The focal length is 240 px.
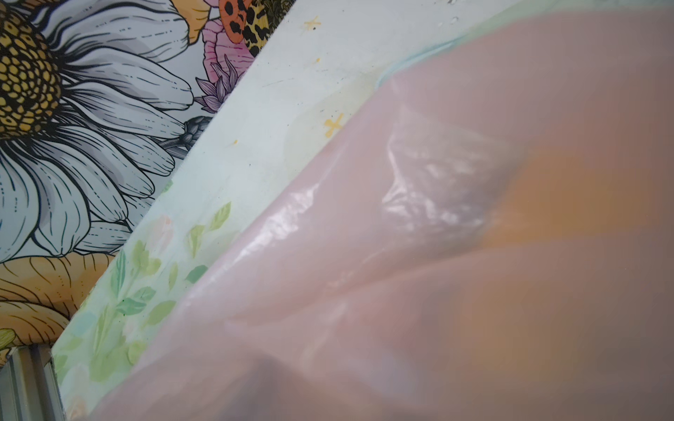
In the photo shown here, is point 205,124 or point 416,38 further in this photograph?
point 205,124

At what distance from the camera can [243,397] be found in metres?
0.166

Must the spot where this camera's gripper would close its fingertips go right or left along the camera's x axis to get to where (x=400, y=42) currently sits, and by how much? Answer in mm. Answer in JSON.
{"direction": "right", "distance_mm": 63}

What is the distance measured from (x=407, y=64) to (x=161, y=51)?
268 mm

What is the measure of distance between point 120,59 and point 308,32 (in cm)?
19.9

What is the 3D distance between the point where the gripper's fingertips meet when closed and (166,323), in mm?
195

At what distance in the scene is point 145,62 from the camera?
0.260 m

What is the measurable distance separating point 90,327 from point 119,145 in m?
0.193

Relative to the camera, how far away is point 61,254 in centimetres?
29.0

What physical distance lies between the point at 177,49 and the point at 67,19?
87 mm

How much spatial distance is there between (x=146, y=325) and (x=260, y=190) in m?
0.164

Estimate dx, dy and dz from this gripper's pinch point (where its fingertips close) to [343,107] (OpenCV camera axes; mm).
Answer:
(11, -148, 124)

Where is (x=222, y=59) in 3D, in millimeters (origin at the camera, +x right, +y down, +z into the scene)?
(-143, -198, 311)

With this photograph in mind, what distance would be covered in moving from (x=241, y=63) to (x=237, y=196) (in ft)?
0.691

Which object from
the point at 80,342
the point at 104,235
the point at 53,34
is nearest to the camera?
the point at 53,34

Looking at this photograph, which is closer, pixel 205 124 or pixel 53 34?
pixel 53 34

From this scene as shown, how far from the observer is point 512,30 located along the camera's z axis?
183 mm

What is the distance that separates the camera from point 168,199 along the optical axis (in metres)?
0.266

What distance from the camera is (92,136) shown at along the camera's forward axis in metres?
0.259

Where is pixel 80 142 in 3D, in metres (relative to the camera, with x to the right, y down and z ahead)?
(-0.271, -0.079, 0.255)

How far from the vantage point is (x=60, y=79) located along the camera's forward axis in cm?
22.5

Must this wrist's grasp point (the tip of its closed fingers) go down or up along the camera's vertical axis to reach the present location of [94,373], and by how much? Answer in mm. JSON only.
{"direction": "down", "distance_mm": 90}

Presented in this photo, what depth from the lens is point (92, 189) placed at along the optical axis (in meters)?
0.282

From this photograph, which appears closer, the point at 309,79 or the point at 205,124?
the point at 309,79

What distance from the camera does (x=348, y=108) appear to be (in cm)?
21.7

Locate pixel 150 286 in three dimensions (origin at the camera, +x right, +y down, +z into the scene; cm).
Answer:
(-18.5, 6.4, 24.2)

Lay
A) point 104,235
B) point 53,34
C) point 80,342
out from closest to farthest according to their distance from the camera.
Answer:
point 53,34 → point 80,342 → point 104,235
